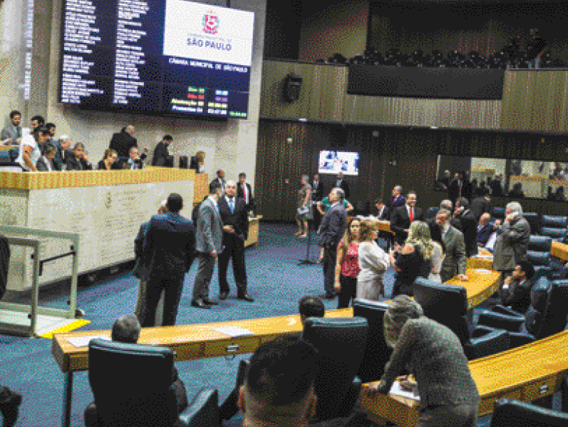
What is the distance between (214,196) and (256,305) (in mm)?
1613

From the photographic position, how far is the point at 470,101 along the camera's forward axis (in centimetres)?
1667

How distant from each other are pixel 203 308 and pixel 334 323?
15.0ft

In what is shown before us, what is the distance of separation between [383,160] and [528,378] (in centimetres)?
1453

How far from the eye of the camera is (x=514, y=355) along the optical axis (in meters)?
5.08

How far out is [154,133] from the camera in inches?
600

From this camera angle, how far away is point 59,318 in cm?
722

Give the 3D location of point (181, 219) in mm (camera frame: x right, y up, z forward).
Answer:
(-1030, -61, 6448)

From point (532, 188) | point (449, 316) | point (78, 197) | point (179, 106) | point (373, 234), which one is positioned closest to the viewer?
point (449, 316)

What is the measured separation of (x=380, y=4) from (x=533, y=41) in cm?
473

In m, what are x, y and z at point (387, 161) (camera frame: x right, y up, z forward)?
(2.99, 1.52, 18.64)

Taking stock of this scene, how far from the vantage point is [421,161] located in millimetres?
18348

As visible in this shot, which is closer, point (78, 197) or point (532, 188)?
point (78, 197)

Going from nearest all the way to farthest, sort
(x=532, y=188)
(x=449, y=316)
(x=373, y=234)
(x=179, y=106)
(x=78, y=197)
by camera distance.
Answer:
(x=449, y=316), (x=373, y=234), (x=78, y=197), (x=179, y=106), (x=532, y=188)

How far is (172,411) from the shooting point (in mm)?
3355

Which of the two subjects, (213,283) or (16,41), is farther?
(16,41)

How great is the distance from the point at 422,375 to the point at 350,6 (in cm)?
1729

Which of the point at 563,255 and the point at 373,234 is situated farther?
the point at 563,255

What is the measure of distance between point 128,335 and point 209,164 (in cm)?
1272

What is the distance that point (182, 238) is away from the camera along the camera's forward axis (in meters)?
6.41

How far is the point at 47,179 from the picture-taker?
25.8 ft

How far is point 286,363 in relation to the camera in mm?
1678

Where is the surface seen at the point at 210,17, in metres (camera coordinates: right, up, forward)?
(-1.64, 4.37, 14.37)
